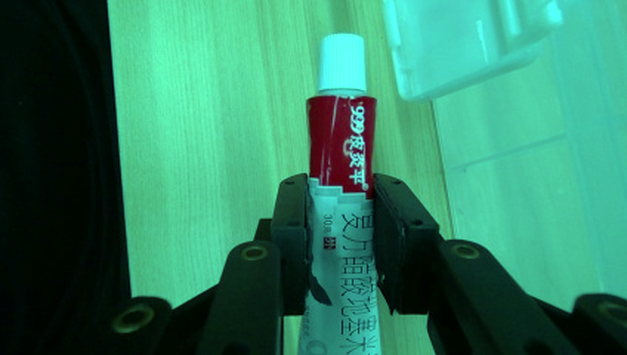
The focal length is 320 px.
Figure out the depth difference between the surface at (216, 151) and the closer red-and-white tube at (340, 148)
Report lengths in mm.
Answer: That's about 88 mm.
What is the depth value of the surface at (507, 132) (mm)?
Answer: Close to 189 mm.
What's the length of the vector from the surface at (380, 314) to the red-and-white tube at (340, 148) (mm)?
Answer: Around 123 mm, point to point.
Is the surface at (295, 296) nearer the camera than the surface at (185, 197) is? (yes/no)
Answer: Yes.
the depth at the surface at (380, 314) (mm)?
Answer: It's 175 mm away.
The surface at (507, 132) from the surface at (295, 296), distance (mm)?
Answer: Around 173 mm, point to point.
